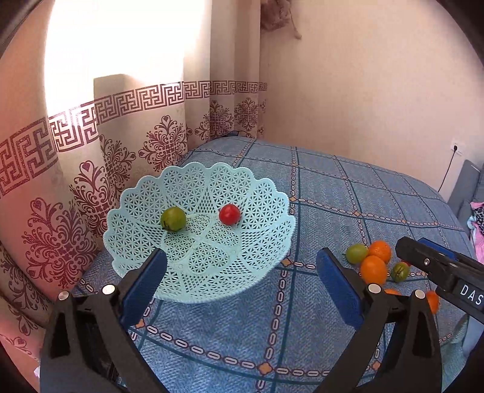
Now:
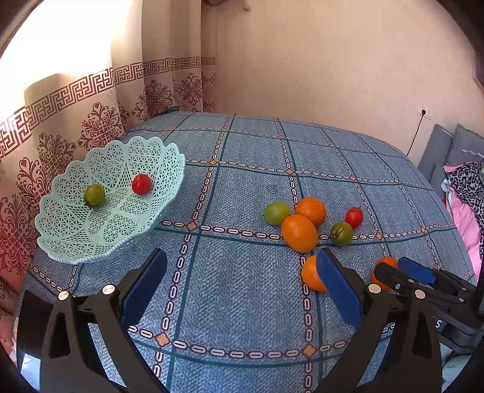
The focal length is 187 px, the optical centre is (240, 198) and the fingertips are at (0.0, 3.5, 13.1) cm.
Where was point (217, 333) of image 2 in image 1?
[313, 357]
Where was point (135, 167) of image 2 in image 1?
[217, 194]
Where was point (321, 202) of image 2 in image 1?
[388, 245]
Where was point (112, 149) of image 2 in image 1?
[192, 171]
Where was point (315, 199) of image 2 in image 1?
[384, 242]
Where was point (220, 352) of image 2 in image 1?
[315, 372]
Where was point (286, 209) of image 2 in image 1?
[365, 250]
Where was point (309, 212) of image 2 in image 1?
[381, 254]
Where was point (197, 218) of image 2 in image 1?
[289, 254]
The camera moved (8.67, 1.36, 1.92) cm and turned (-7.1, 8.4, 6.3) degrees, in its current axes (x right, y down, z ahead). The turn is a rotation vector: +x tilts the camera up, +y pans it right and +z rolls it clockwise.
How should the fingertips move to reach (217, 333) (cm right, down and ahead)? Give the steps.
Match in image 1: (313, 357)
Lens distortion: too large to triangulate
Estimated depth ~ 12.8 cm
Right of the camera ~ -1.9 cm
Down from the camera ~ 11.5 cm
Offset = (right, down, depth) - fingertips = (-1.9, 11.5, 12.8) - (0.0, 3.5, 13.1) = (-1.9, 8.0, -0.3) cm
Would the fingertips close on that exact spot? no
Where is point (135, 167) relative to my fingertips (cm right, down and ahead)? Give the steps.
Match in image 1: (217, 194)
Lens distortion: too large to triangulate
Estimated depth ~ 25.6 cm
Right of the camera ~ -16.4 cm
Down from the camera ~ -4.8 cm
Offset = (right, down, depth) - fingertips = (-16.4, -4.8, 25.6) - (0.0, 3.5, 13.1) = (-16.4, -8.3, 12.5) cm
Would the fingertips close on that exact spot? no
